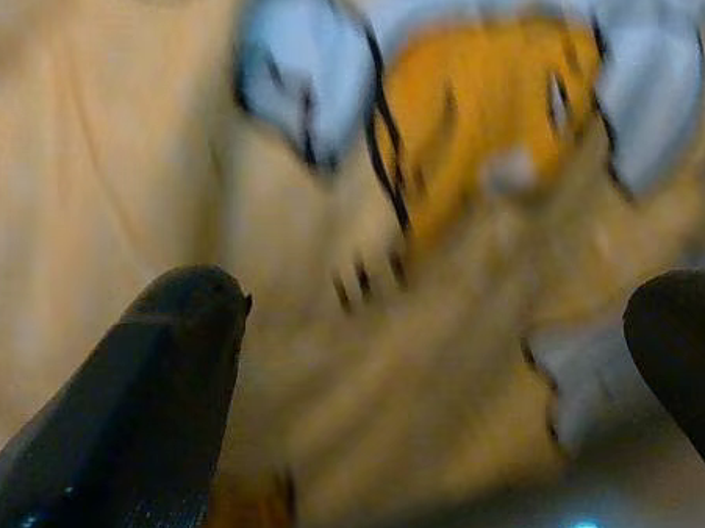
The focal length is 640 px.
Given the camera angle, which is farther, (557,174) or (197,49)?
(557,174)

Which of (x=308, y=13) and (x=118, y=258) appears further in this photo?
(x=308, y=13)

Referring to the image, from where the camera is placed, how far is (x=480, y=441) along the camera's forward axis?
471 mm

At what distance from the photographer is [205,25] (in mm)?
309

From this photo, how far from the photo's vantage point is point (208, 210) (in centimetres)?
30.4

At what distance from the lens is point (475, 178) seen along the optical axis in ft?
1.118

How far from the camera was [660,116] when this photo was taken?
0.370 meters

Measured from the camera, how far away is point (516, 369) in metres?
0.442

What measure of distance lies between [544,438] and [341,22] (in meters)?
0.337

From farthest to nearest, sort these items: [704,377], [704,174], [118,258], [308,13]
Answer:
[704,174] → [308,13] → [118,258] → [704,377]

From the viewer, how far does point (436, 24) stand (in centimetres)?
34.5

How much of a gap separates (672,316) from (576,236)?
1.033 feet

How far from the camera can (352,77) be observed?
1.078 feet

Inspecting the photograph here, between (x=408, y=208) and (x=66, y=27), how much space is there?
0.621 ft

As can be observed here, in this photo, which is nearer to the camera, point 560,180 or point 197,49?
point 197,49

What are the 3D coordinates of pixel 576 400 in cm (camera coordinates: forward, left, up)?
(46.9, -16.8, -10.2)

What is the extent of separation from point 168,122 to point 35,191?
0.062 metres

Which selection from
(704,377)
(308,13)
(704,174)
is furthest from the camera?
(704,174)

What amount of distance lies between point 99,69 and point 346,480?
0.310m

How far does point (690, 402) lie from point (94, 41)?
30.3 cm

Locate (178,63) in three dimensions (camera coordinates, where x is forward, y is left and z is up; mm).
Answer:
(293, 79, 92)

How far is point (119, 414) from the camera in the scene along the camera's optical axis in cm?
6.5

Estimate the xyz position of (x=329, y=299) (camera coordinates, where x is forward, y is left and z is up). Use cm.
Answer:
(34.5, 1.2, -1.9)
